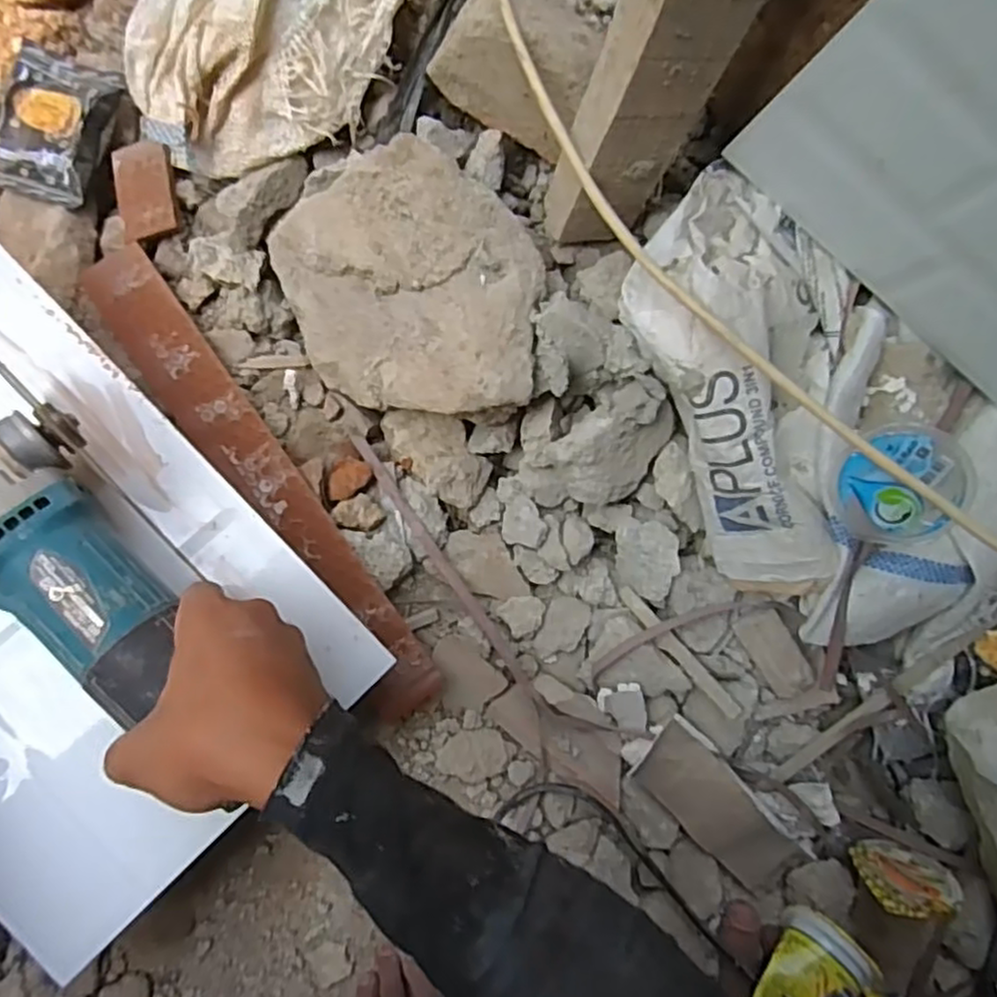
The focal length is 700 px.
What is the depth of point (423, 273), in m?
0.46
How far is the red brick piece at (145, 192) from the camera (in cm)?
53.0
